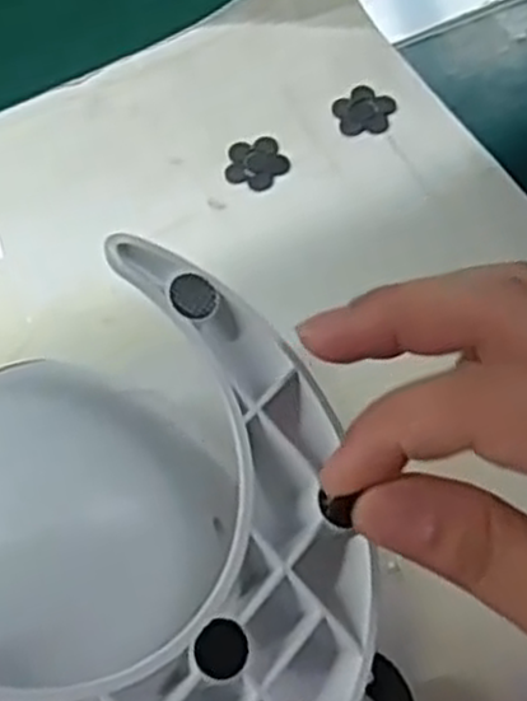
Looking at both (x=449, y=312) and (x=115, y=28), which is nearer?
(x=449, y=312)

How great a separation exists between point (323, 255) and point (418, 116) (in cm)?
7.9

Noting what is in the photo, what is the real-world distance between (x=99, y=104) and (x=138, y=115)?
0.067 feet

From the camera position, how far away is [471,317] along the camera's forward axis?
0.654ft

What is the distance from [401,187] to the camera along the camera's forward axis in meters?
0.378

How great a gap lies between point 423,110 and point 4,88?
193mm

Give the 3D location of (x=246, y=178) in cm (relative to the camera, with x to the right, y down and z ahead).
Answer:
(-0.7, -7.1, 39.1)

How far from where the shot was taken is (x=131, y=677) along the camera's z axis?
0.586 feet

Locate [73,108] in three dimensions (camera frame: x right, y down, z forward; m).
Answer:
(-0.084, -0.107, 0.421)

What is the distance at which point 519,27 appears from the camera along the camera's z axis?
42.0 cm

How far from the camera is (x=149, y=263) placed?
211 mm

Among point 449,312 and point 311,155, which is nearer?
point 449,312

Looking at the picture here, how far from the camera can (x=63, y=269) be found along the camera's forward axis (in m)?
0.375

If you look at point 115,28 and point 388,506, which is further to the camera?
point 115,28

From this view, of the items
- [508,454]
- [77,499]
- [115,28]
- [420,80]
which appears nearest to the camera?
[508,454]

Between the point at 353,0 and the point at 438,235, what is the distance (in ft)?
0.442

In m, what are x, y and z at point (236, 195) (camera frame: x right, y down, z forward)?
(-0.011, -0.063, 0.388)

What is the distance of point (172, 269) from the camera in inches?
8.37

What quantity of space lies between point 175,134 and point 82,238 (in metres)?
0.063

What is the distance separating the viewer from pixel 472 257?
358 mm

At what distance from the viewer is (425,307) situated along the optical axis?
0.668 ft

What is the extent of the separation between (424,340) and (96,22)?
1.067 feet

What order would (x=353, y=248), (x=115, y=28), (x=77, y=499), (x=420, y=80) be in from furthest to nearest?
1. (x=115, y=28)
2. (x=420, y=80)
3. (x=353, y=248)
4. (x=77, y=499)
